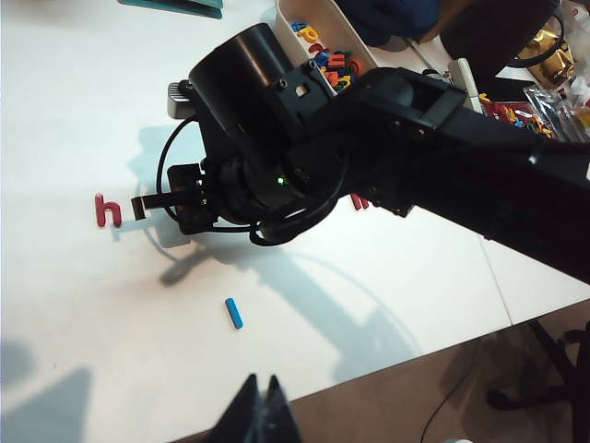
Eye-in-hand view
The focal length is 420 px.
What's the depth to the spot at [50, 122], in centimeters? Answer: Roughly 40.6 cm
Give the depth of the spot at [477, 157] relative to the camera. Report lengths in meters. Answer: Roughly 0.194 m
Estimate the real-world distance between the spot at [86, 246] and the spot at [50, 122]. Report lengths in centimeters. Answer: Roughly 13.0 cm
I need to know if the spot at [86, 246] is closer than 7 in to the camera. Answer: No
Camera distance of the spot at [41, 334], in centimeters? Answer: Roughly 34.2 cm
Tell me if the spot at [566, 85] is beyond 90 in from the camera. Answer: No
